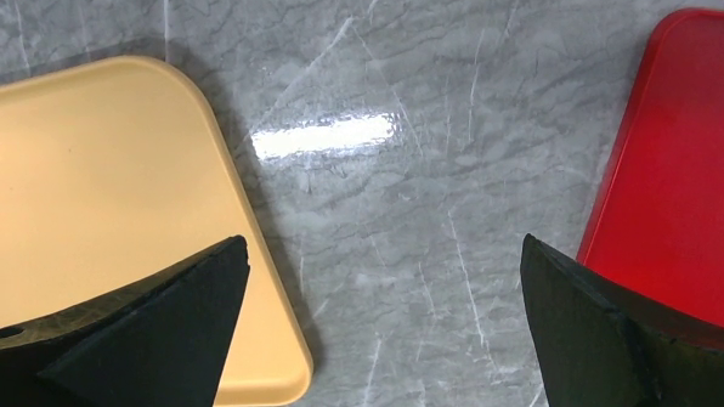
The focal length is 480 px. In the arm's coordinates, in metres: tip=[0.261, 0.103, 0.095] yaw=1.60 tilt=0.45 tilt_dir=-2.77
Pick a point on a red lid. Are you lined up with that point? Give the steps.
Red lid: at (693, 169)
Going straight down, the gripper lands at: (417, 152)
Error right in the image ≈ 0.122 m
Error up in the image ≈ -0.001 m
Image right, in the arm's axes = (cos(yaw), sin(yaw)) = (cos(1.60), sin(1.60)) = (-0.029, 1.000)
Image up, in the arm's axes = (-sin(yaw), cos(yaw)) = (-1.000, -0.029)
Move = error right × image right + error up × image up = 0.122 × (-0.029, 1.000) + (-0.001) × (-1.000, -0.029) = (-0.003, 0.122) m
New position = tip + move = (0.261, 0.103) + (-0.003, 0.122) = (0.258, 0.225) m
Distance to move = √((-0.003)² + 0.122²) = 0.122 m
Lined up (within 0.02 m)? 0.122 ≥ 0.02, so no
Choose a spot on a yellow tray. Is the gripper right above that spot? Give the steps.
Yellow tray: at (97, 205)
Going straight down, the gripper lands at: (417, 152)
Error right in the image ≈ -0.178 m
Error up in the image ≈ -0.040 m
Image right, in the arm's axes = (cos(yaw), sin(yaw)) = (cos(1.60), sin(1.60)) = (-0.029, 1.000)
Image up, in the arm's axes = (-sin(yaw), cos(yaw)) = (-1.000, -0.029)
Move = error right × image right + error up × image up = -0.178 × (-0.029, 1.000) + (-0.040) × (-1.000, -0.029) = (0.045, -0.177) m
New position = tip + move = (0.261, 0.103) + (0.045, -0.177) = (0.306, -0.074) m
Distance to move = √(0.045² + (-0.177)²) = 0.183 m
Lined up (within 0.02 m)? 0.183 ≥ 0.02, so no
